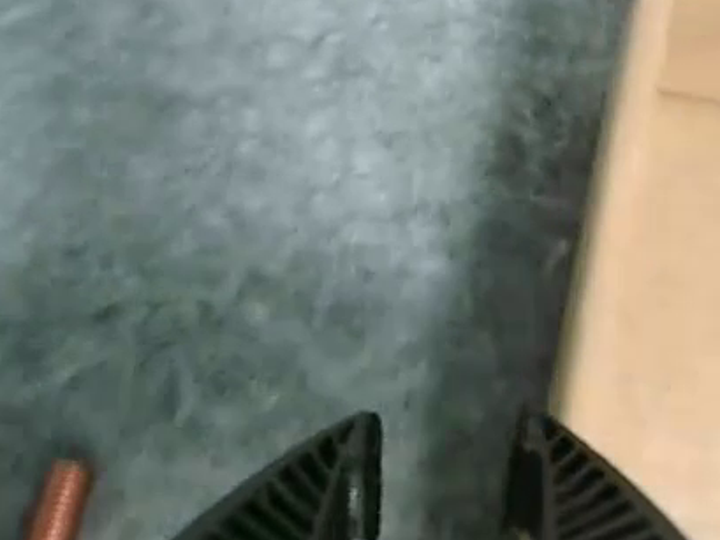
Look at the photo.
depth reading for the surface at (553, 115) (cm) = 15
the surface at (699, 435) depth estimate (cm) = 15
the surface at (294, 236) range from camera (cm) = 16
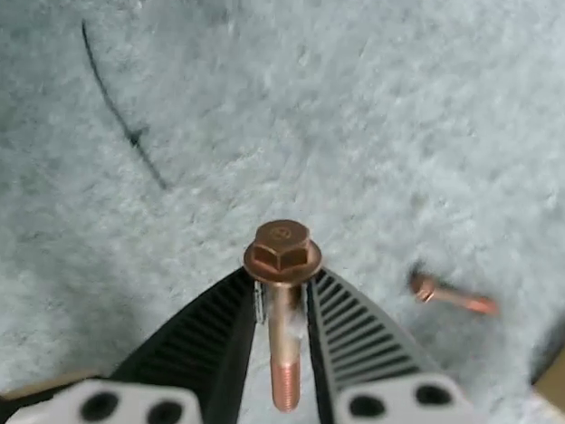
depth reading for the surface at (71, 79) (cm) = 24
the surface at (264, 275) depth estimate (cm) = 11
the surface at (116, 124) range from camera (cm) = 25
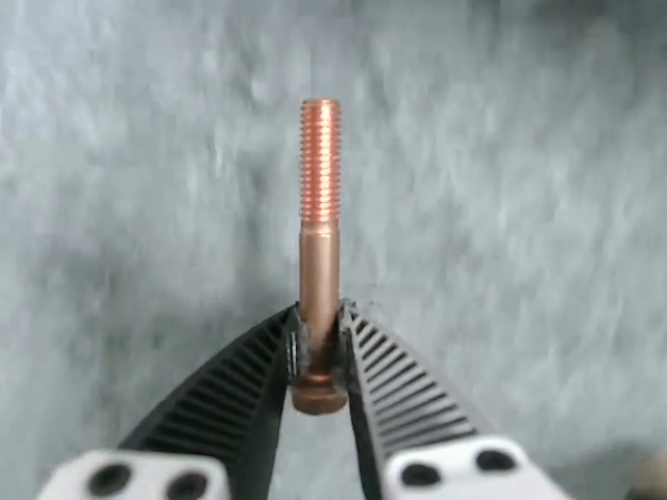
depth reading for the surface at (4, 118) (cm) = 16
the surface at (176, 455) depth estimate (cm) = 8
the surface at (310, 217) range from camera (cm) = 12
